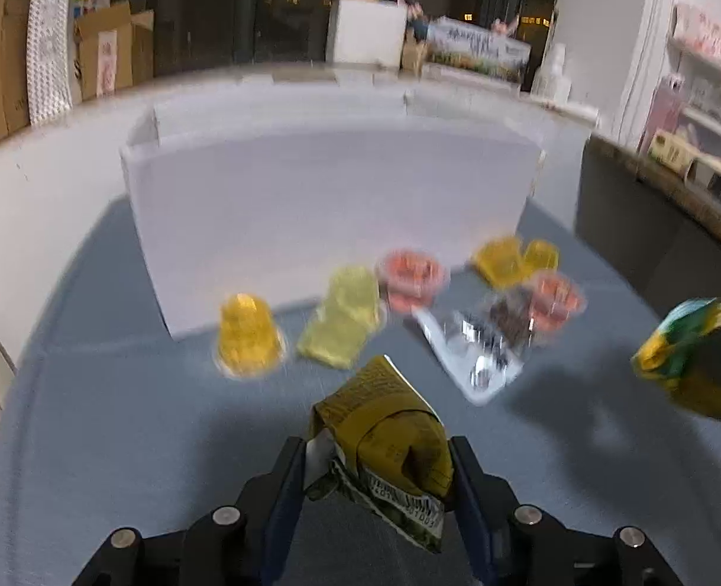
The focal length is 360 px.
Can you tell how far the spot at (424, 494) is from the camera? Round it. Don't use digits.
Nine centimetres
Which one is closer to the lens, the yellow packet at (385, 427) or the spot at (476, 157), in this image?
The yellow packet at (385, 427)
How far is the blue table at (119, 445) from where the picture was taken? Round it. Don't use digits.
Fourteen centimetres
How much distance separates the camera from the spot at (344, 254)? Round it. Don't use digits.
Twenty-three centimetres
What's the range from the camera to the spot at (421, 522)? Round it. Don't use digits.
Nine centimetres
